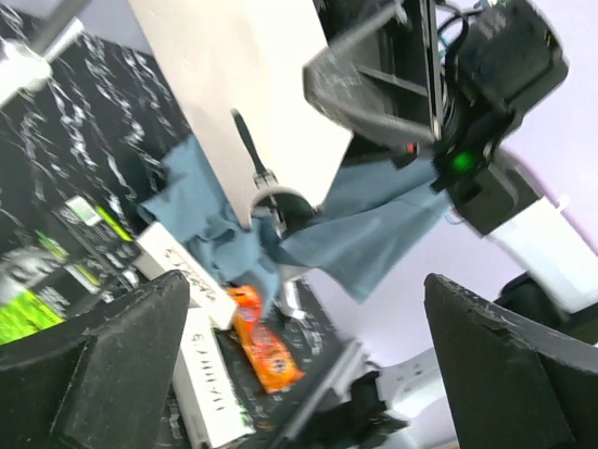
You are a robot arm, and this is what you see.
As for point (367, 309) and point (230, 312), the farther away is point (367, 309).
Comparing point (115, 36) with point (579, 295), the nearer to the camera is point (579, 295).
The image puts point (291, 273) at a depth of 77.7 cm.
Point (432, 207) has a depth from the camera of 63.9 cm.
Looking through the camera, point (509, 141) is about 76.5 cm away.
